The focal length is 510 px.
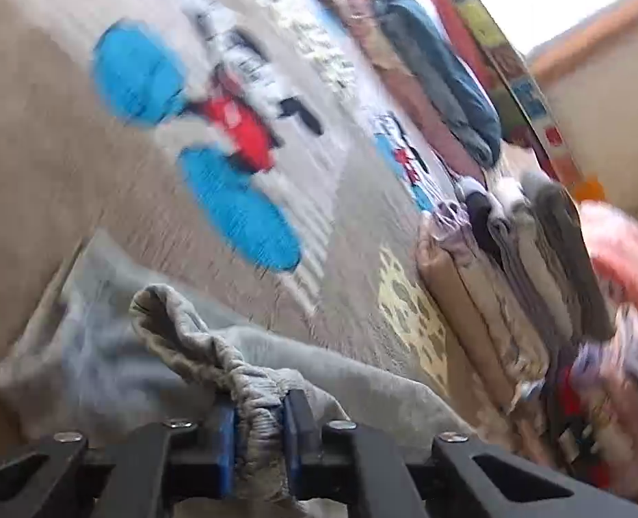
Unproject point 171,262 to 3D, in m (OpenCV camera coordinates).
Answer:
(-0.079, 0.001, 0.268)

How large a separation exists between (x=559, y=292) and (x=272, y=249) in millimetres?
443

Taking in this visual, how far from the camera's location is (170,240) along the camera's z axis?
0.901 feet

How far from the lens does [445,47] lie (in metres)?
1.359

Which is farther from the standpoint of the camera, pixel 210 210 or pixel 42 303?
pixel 210 210

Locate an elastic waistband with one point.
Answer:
[189, 350]

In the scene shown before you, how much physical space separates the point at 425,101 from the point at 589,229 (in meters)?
0.570

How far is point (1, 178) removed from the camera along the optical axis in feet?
0.649

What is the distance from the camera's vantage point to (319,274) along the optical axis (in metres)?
0.405

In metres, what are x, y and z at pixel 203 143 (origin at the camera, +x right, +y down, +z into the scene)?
(-0.083, -0.085, 0.360)

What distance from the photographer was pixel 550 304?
2.069 ft

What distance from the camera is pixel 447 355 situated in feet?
1.920

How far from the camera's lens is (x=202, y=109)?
386 mm

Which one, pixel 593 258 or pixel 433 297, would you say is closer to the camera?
pixel 433 297

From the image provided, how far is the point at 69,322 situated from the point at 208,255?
12.2 centimetres

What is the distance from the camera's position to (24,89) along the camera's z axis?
0.233 metres

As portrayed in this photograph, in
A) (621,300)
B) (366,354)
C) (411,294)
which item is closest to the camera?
(366,354)

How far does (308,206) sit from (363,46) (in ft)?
3.184
